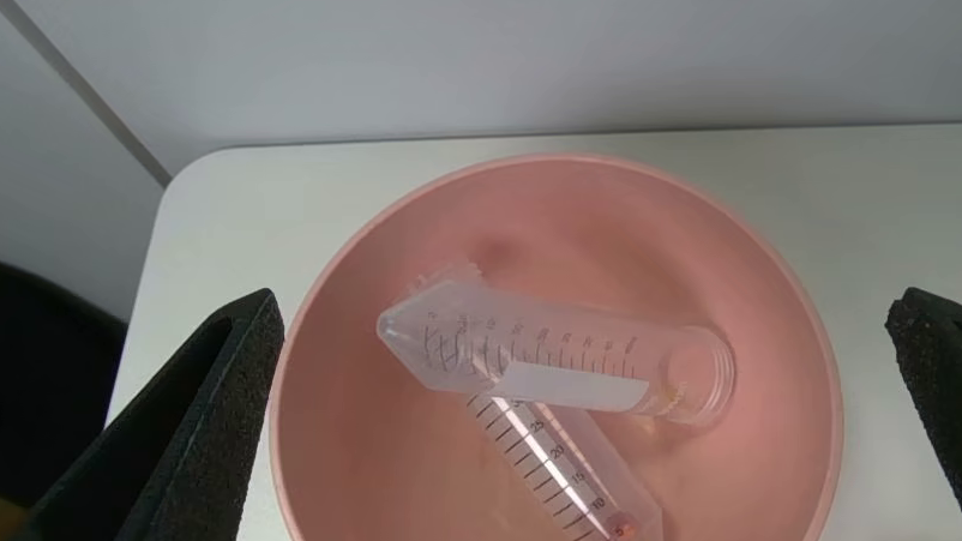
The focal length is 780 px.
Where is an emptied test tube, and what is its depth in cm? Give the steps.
Position in the image: (589, 496)
Edges: (541, 506), (616, 450)
Size in the image = √((616 − 541)² + (506 − 450)²) = 94 px
Actual size ≈ 2.8 cm
Distance = focal length × actual size / size in the image = 780 × 2.8 / 94 = 23.2 cm
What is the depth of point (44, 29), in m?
0.273
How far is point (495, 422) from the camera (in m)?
0.237
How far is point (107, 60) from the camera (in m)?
0.287
